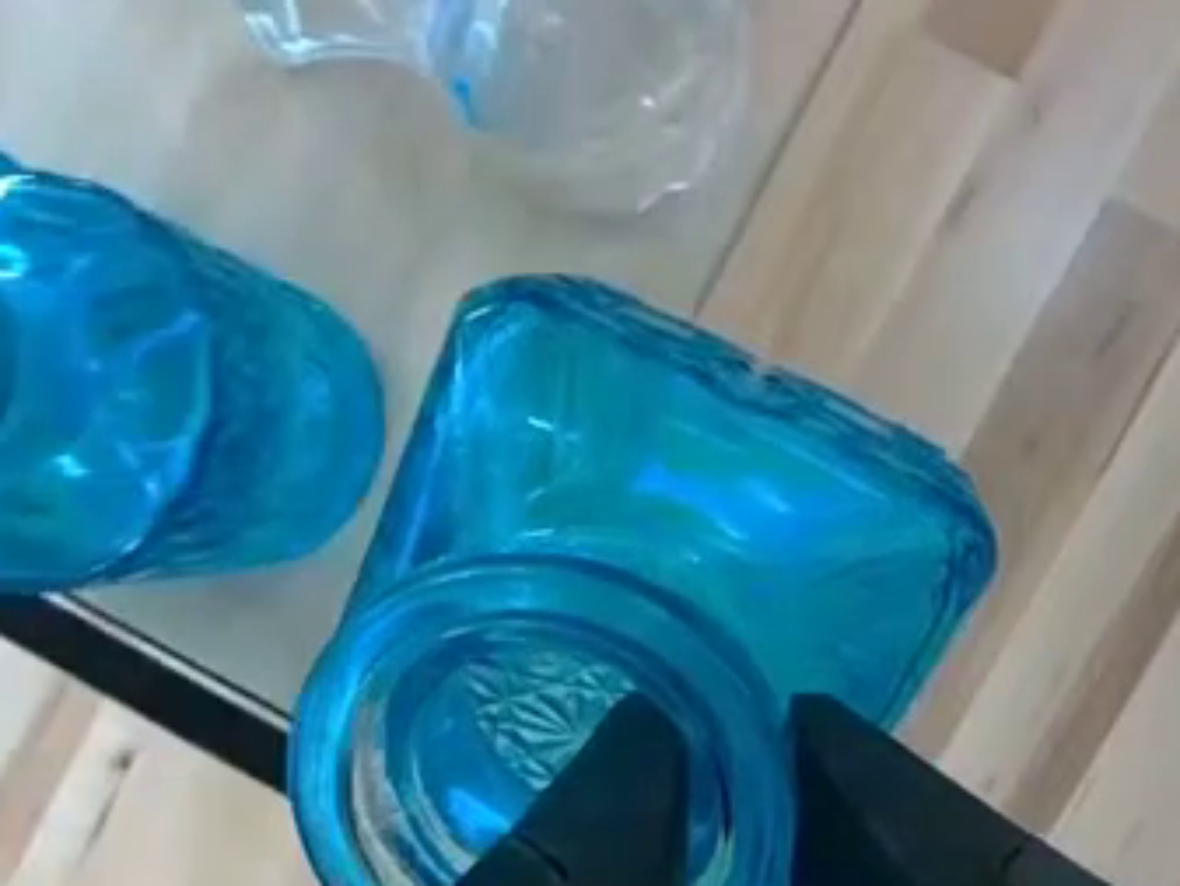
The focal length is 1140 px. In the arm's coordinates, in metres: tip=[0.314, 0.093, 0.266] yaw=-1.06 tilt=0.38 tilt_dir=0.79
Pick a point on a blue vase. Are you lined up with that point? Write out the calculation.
Blue vase: at (89, 400)
Spot straight below the gripper: (767, 620)
Gap right in the image ≈ -0.092 m
Gap up in the image ≈ 0.040 m
Image right, in the arm's axes = (cos(yaw), sin(yaw)) = (cos(-1.06), sin(-1.06)) = (0.489, -0.872)
Image up, in the arm's axes = (-sin(yaw), cos(yaw)) = (0.872, 0.489)
Move = gap right · image right + gap up · image up = -0.092 · (0.489, -0.872) + 0.040 · (0.872, 0.489) = (-0.010, 0.100) m
New position = tip + move = (0.314, 0.093) + (-0.010, 0.100) = (0.304, 0.193) m
Length of the move = √((-0.010)² + 0.100²) = 0.100 m
Lined up (within 0.02 m)? 0.100 ≥ 0.02, so no
